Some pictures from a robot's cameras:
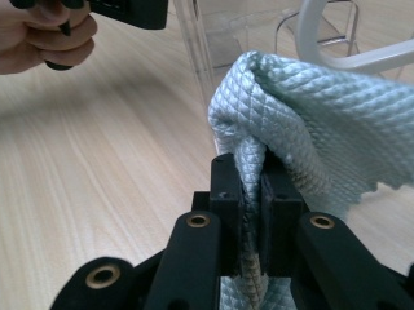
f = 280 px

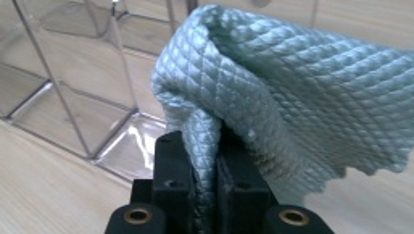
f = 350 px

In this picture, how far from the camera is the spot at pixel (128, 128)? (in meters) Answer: About 0.221m
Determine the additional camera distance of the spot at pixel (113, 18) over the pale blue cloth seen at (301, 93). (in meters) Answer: About 0.220m
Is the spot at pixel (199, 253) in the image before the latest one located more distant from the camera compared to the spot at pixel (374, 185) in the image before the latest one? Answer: No
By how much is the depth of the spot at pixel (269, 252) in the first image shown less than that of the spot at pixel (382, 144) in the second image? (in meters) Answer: 0.022m
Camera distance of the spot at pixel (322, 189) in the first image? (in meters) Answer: About 0.103m
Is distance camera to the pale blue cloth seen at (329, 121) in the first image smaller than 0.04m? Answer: No
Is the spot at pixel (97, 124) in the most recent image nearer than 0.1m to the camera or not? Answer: No
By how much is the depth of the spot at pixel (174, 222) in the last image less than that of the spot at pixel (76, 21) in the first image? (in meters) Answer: 0.139m
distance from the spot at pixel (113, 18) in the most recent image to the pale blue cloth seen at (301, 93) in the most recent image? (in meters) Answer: About 0.259m
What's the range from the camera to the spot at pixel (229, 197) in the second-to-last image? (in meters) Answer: About 0.075m
